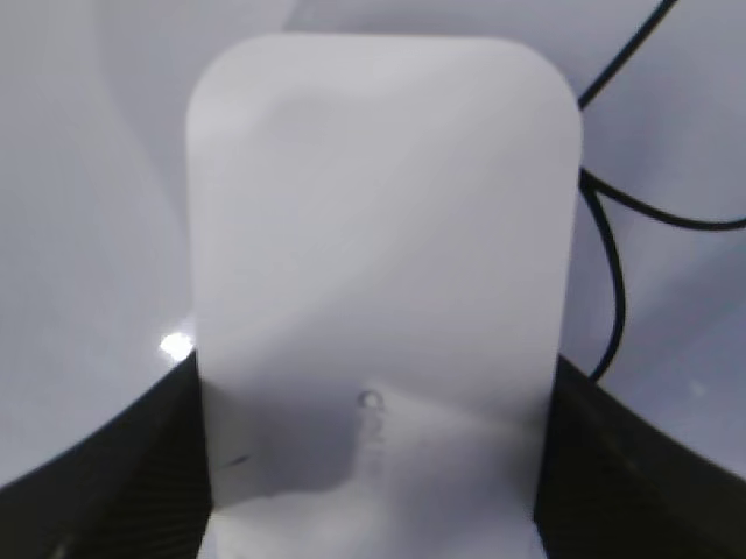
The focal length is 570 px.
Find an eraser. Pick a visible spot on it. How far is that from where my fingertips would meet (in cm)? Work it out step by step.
Where the fingertips would meet: pixel (370, 378), depth ≈ 12.1 cm
Eraser: pixel (379, 233), depth ≈ 9.0 cm
Forward = object depth - fingertip depth = 9.0 - 12.1 = -3.1 cm
Right of the fingertips ≈ 0.2 cm
Down from the fingertips ≈ -2.9 cm
Total distance = sqrt(forward^2 + right^2 + down^2) = sqrt((-3.1)^2 + 0.2^2 + (-2.9)^2) = 4.2 cm
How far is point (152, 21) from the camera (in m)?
0.125
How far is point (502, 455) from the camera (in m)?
0.098
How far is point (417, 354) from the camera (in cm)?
9.5
